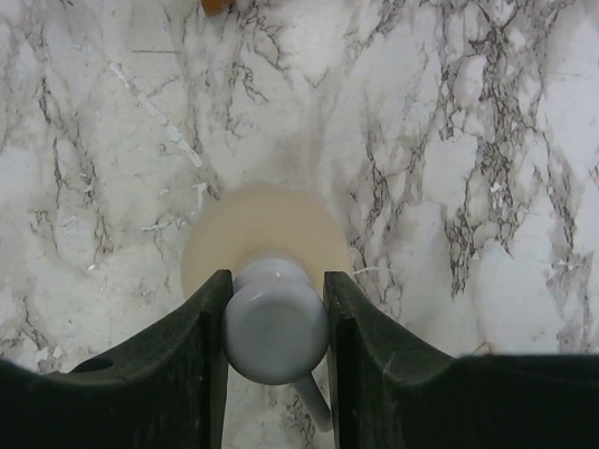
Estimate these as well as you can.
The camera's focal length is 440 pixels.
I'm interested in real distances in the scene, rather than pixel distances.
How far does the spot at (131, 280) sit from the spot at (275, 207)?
11.6 cm.
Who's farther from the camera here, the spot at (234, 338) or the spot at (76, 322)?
The spot at (76, 322).
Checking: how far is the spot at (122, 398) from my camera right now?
5.2 cm.
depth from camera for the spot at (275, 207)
32.0 cm.
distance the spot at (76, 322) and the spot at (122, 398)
29.9 cm.
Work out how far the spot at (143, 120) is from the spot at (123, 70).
3.5 cm.
